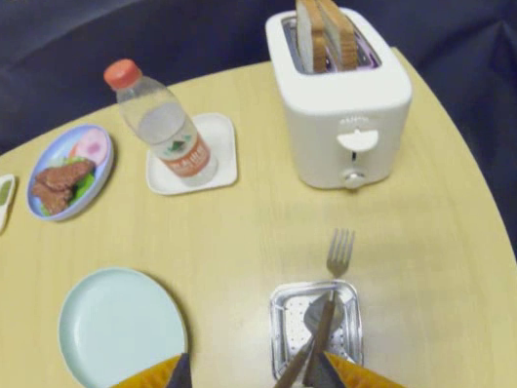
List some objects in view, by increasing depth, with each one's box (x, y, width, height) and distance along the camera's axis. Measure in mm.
1. white toaster: [265, 9, 148, 180], 262 mm
2. plastic bottle: [104, 59, 114, 127], 287 mm
3. silver fork: [304, 229, 51, 105], 358 mm
4. brown meat: [31, 175, 41, 40], 461 mm
5. white square plate: [146, 113, 92, 82], 472 mm
6. brown meat: [36, 159, 60, 32], 474 mm
7. blue bowl: [25, 125, 89, 96], 533 mm

